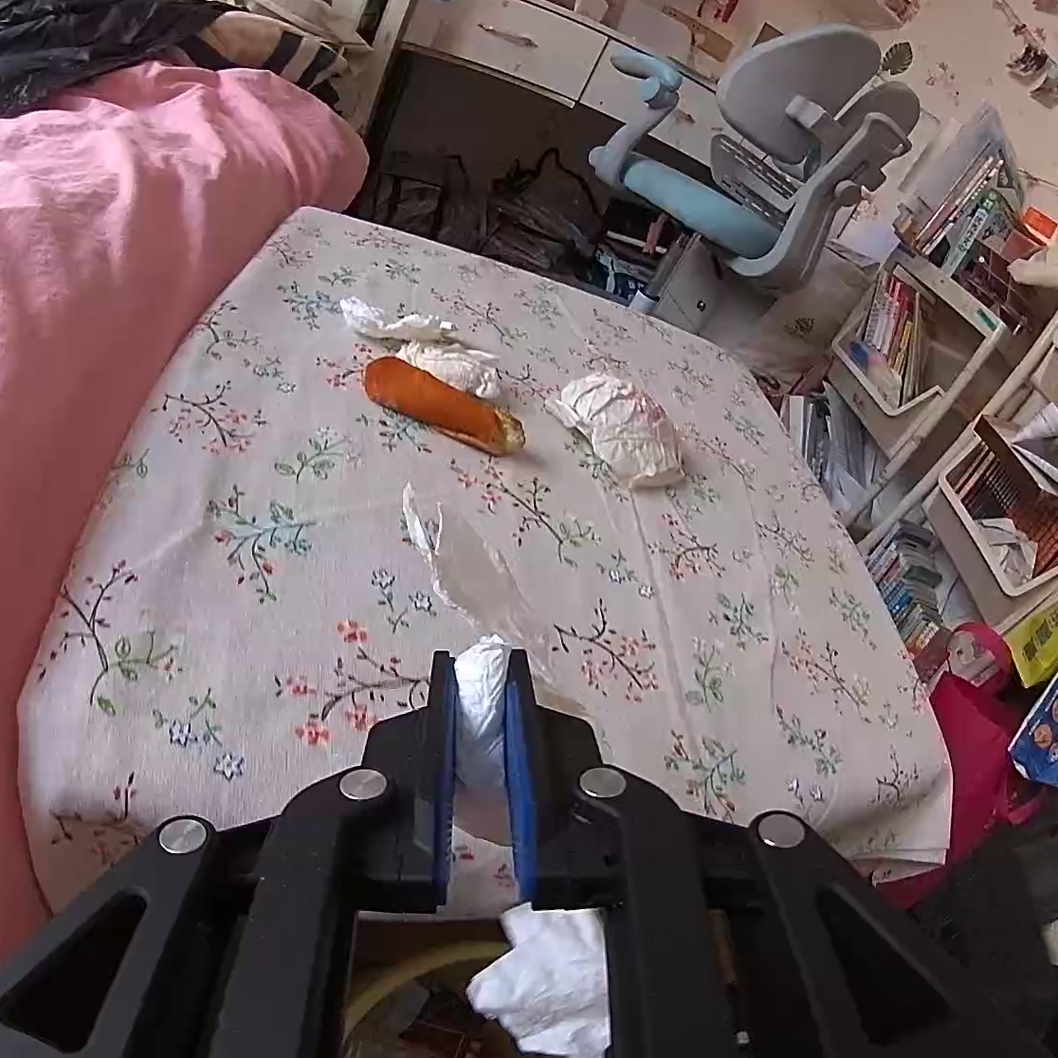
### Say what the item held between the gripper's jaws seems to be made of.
Thin white tissue paper

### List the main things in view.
In view are a black gripper, crumpled tissues, an orange-brown elongated object, a floral cloth, pink bedding, a chair, a desk with drawers, and shelves of books.

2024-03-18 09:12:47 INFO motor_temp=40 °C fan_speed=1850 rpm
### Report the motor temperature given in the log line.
40 °C

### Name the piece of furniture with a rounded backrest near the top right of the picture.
It is a light blue and grey desk chair.

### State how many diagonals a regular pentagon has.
A regular pentagon has five diagonals.

